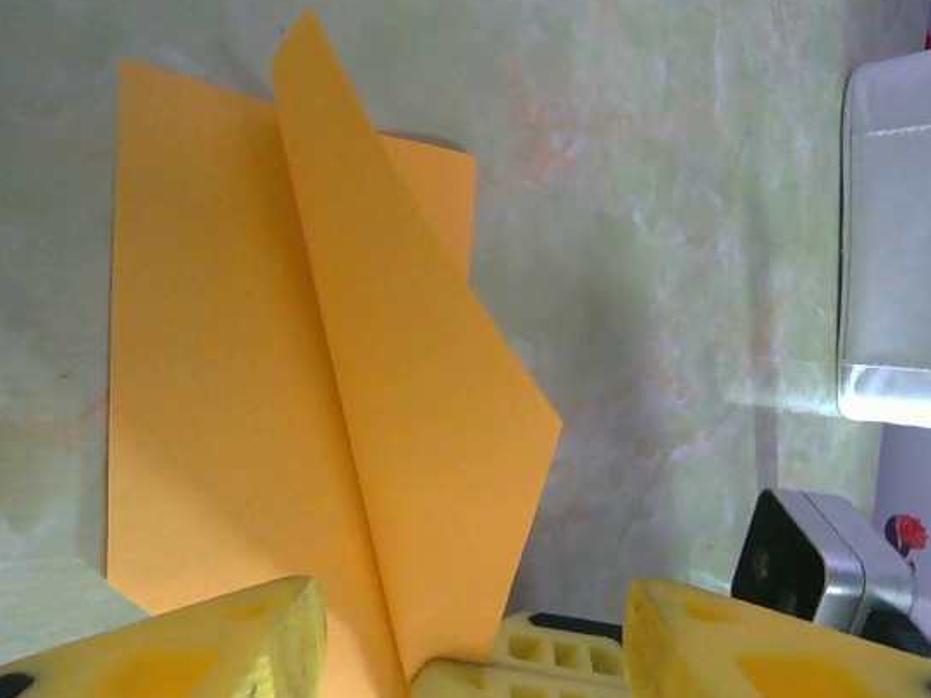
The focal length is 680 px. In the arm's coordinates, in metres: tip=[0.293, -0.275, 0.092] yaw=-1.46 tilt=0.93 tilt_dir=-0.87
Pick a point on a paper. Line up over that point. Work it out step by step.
Paper: pixel (234, 480)
Spot straight below the gripper: (211, 480)
Offset right in the image ≈ 0.006 m
Offset up in the image ≈ -0.001 m
Image right, in the arm's axes = (cos(yaw), sin(yaw)) = (cos(-1.46), sin(-1.46)) = (0.111, -0.994)
Image up, in the arm's axes = (-sin(yaw), cos(yaw)) = (0.994, 0.111)
Move = offset right × image right + offset up × image up = 0.006 × (0.111, -0.994) + (-0.001) × (0.994, 0.111) = (0.000, -0.006) m
Goal = tip + move = (0.293, -0.275) + (0.000, -0.006) = (0.293, -0.281) m
Distance to move = √(0.000² + (-0.006)²) = 0.006 m
Lined up before the move (within 0.02 m)? 0.006 < 0.02, so yes
